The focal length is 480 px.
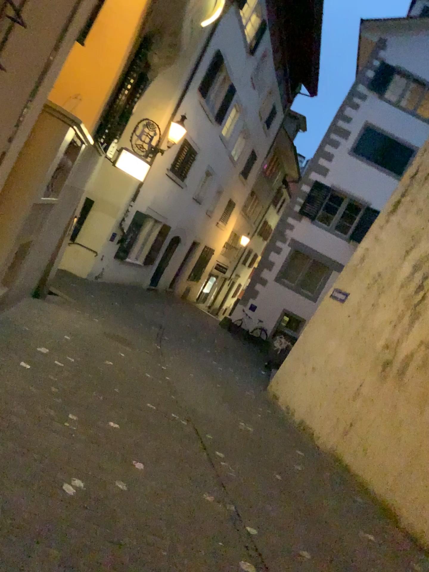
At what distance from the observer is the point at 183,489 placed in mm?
3471

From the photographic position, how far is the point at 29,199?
14.9ft

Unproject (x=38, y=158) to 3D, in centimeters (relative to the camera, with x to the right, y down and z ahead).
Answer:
(-160, -110, 433)

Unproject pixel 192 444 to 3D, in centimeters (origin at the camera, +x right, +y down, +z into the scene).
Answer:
(-21, 161, 466)

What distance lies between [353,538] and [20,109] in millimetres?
4124

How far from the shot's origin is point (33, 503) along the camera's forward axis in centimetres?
232

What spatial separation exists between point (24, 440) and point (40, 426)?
317 millimetres

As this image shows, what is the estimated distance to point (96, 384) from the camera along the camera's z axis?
487cm

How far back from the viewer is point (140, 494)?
305 centimetres

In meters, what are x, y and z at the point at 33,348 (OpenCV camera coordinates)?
(-1.85, 0.71, 4.91)

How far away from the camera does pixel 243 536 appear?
3203mm

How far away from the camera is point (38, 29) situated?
238 centimetres

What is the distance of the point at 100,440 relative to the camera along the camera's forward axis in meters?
3.57

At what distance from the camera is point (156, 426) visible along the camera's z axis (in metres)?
4.61
